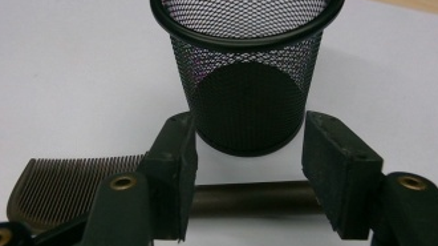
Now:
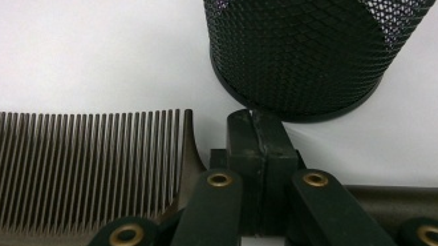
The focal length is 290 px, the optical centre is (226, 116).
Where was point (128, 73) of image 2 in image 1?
[136, 126]
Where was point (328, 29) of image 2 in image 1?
[248, 103]
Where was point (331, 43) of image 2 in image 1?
[252, 109]
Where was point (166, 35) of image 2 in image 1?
[162, 100]
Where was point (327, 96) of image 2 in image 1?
[261, 139]
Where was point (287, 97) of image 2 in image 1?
[237, 140]
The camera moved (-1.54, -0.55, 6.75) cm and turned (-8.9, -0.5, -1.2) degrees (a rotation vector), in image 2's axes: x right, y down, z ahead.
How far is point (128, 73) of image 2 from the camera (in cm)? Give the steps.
Match in image 1: (136, 126)
Lens distortion: small
Without the rotation = (136, 126) rotated by (8.9, 0.5, 1.2) degrees = (138, 79)
Shift in x = 138 - 128 = 10 px
Pixels from centre = 138 - 226 = -88 px
Depth = (focal length * move right - pixels from centre * move ahead) / shift = (290 * (-1.54) - (-88) * 6.75) / 10 = (-446.6 - (-594)) / 10 = 147.4 / 10 = 14.7 cm
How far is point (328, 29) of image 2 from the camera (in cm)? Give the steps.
Match in image 1: (248, 103)
Lens distortion: small
Without the rotation = (248, 103) rotated by (8.9, 0.5, 1.2) degrees = (252, 58)
Shift in x = 252 - 328 = -76 px
Pixels from centre = 252 - 226 = 26 px
Depth = (focal length * move right - pixels from centre * move ahead) / shift = (290 * (-1.54) - 26 * 6.75) / (-76) = (-446.6 - 175.5) / (-76) = -622.1 / (-76) = 8.2 cm
